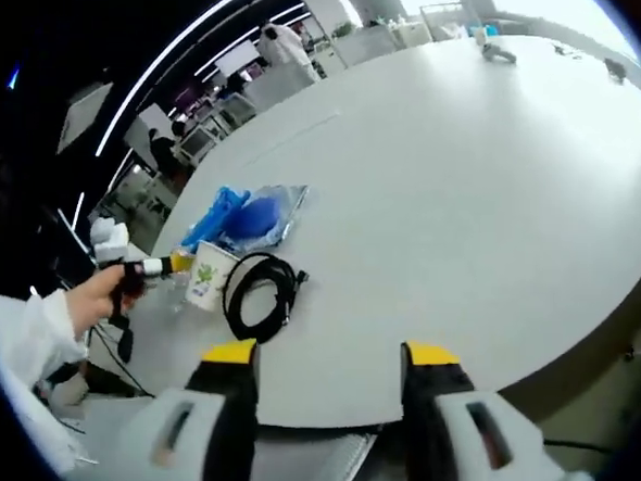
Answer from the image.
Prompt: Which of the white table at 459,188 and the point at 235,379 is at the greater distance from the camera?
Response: The white table at 459,188 is deeper.

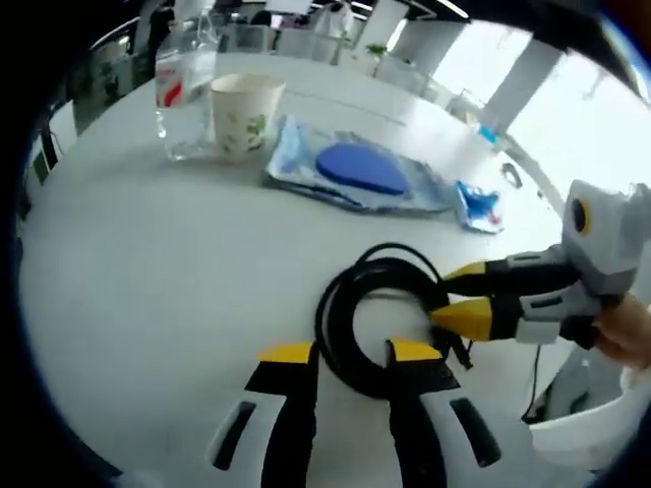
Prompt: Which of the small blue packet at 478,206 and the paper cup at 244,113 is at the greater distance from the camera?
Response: The small blue packet is deeper.

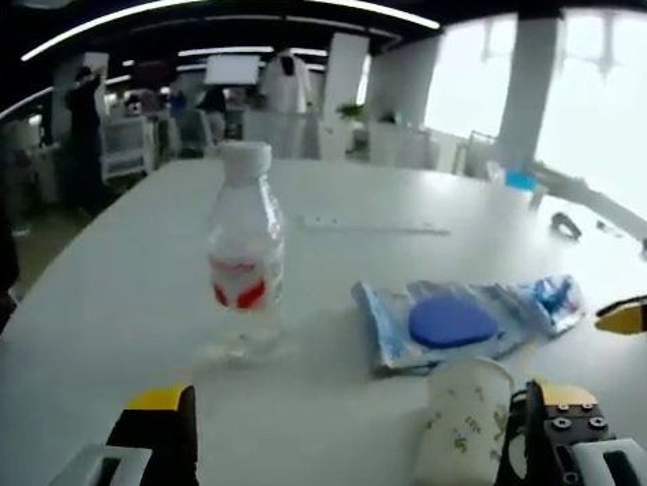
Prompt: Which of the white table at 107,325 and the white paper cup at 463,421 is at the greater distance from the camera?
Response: The white table is deeper.

